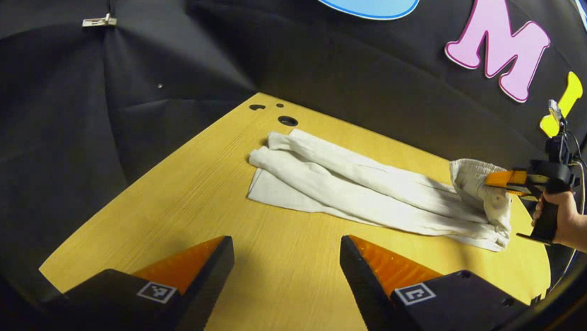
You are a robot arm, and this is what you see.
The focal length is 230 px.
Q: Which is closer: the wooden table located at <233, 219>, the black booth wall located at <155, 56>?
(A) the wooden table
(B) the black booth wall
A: A
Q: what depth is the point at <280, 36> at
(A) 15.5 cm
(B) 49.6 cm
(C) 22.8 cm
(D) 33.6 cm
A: B
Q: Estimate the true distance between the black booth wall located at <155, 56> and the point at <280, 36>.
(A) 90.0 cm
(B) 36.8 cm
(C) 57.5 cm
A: B
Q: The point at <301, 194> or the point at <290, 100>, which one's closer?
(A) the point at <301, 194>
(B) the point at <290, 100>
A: A
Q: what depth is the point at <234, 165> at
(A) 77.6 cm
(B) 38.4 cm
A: B
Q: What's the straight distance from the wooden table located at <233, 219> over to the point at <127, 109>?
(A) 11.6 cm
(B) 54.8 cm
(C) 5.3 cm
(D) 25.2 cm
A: B
